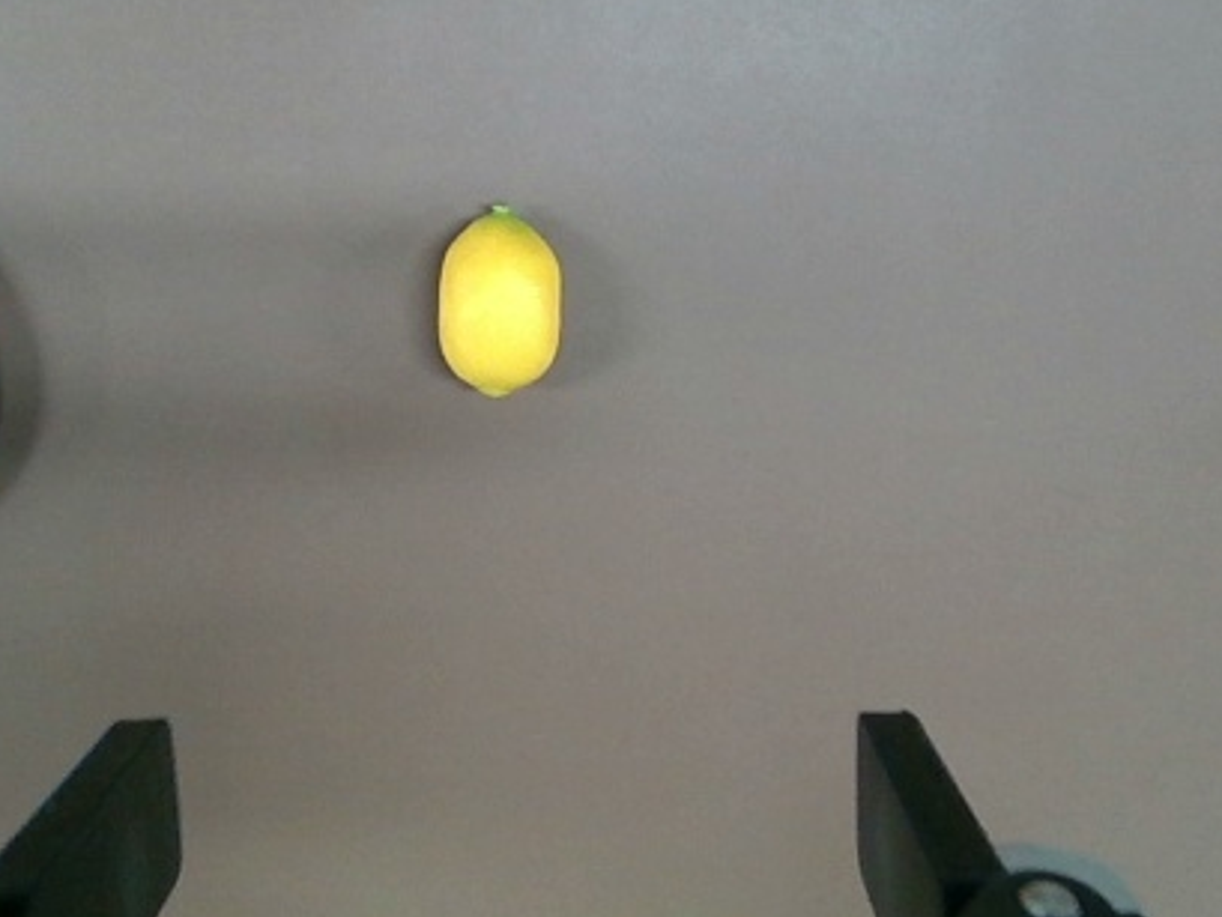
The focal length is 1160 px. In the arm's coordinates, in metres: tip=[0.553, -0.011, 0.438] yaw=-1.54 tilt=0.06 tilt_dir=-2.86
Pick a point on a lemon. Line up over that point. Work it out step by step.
Lemon: pixel (500, 303)
Going straight down, the gripper lands at: (551, 291)
Offset right in the image ≈ -0.023 m
Offset up in the image ≈ -0.004 m
Image right, in the arm's axes = (cos(yaw), sin(yaw)) = (cos(-1.54), sin(-1.54)) = (0.031, -1.000)
Image up, in the arm's axes = (-sin(yaw), cos(yaw)) = (1.000, 0.031)
Move = offset right × image right + offset up × image up = -0.023 × (0.031, -1.000) + (-0.004) × (1.000, 0.031) = (-0.005, 0.023) m
New position = tip + move = (0.553, -0.011) + (-0.005, 0.023) = (0.548, 0.012) m
Distance to move = √((-0.005)² + 0.023²) = 0.024 m
Lined up before the move (within 0.02 m)? 0.024 ≥ 0.02, so no
